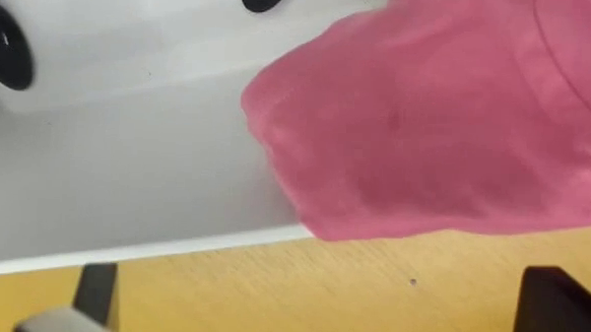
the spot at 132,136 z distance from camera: 36.8 cm
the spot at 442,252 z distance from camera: 44.6 cm
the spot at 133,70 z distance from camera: 40.8 cm
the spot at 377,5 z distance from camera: 37.3 cm
